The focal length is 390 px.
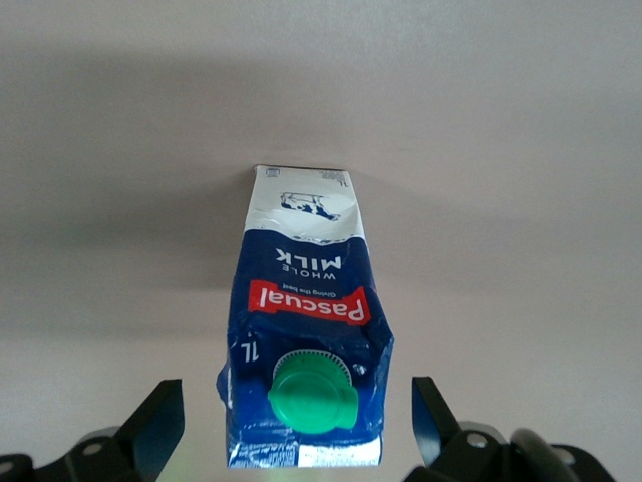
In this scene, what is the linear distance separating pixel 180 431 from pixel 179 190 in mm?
212

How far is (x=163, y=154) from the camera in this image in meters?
0.297

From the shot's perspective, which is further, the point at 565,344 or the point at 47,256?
the point at 565,344

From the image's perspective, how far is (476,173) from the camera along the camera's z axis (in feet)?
1.079

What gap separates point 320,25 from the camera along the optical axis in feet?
0.874

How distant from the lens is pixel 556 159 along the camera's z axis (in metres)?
0.329

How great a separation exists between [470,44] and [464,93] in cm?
3.4

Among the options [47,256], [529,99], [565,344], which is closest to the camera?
[529,99]

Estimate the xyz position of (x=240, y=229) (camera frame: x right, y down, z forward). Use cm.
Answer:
(-7.1, -1.1, 33.2)

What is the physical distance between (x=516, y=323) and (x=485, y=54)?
0.275 meters

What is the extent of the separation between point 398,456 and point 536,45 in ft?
1.586

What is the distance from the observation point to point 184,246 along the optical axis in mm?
335

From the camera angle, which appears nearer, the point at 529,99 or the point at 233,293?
the point at 233,293

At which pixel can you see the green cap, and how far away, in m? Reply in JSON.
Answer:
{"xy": [311, 394], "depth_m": 0.142}

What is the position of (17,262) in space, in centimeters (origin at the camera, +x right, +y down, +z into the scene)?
(-26.0, 1.7, 32.7)

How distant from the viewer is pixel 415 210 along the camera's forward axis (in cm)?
34.0

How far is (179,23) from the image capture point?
0.258m

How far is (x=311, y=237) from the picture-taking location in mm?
213
